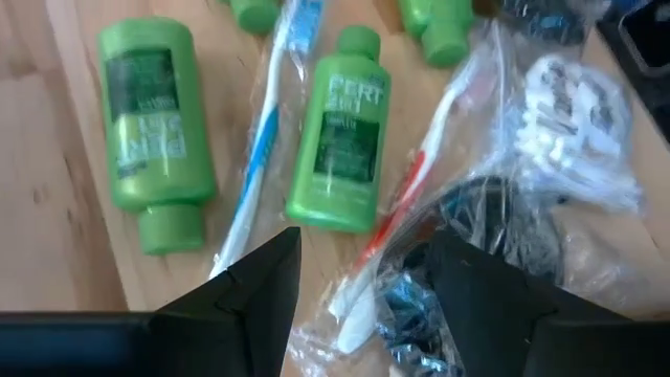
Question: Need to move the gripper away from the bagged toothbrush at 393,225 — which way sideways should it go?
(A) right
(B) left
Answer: B

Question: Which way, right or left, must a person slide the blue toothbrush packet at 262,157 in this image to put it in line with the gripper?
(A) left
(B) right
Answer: B

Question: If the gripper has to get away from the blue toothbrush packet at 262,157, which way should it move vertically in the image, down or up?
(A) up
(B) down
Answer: B

